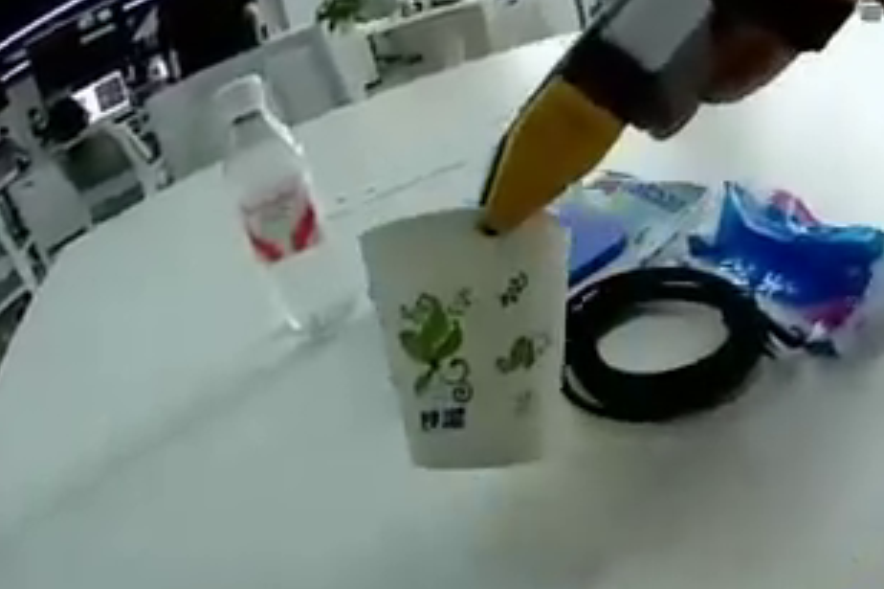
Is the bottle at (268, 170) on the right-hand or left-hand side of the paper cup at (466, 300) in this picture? left
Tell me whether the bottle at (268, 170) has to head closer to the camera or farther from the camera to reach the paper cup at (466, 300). closer
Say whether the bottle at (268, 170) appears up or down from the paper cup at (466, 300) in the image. up
